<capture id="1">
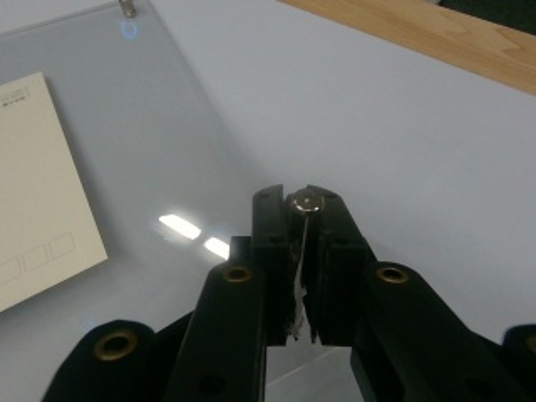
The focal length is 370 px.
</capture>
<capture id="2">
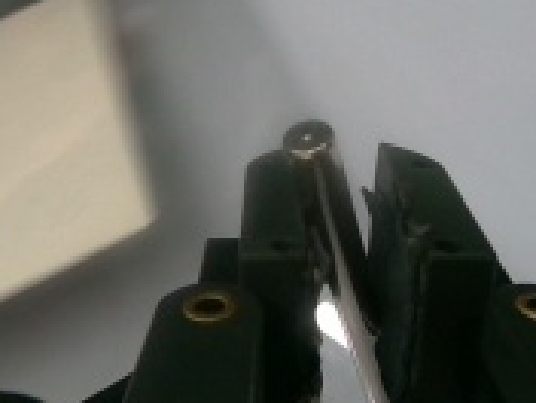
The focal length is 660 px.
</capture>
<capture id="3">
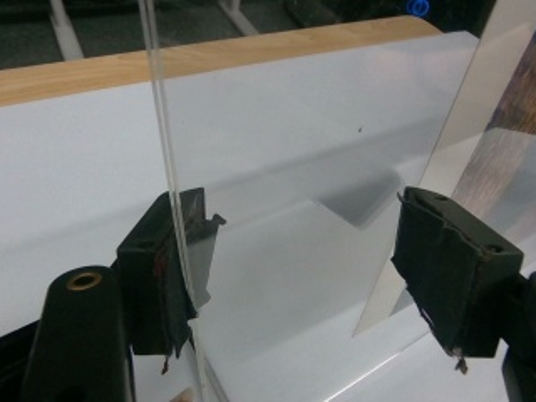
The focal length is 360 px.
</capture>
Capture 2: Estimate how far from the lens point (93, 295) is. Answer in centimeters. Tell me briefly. In camera coordinates, point (93, 295) has a depth of 22.8 cm.
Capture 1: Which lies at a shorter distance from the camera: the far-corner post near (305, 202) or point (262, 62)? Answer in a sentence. Between the far-corner post near (305, 202) and point (262, 62), the one that comes first in depth is the far-corner post near (305, 202).
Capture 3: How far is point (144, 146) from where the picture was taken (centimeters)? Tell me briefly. Looking through the camera, point (144, 146) is about 29.4 cm away.
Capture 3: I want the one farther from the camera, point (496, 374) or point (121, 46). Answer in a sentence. As for point (496, 374) and point (121, 46), the farther away is point (121, 46).
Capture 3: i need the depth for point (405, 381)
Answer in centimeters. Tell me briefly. Along the camera's viewing axis, point (405, 381) is 21.0 cm out.
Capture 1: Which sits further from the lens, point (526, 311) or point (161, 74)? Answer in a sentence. Comparing point (161, 74) with point (526, 311), the object at greater depth is point (161, 74).
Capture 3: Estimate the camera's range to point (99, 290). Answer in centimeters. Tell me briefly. In camera coordinates, point (99, 290) has a depth of 6.3 cm.
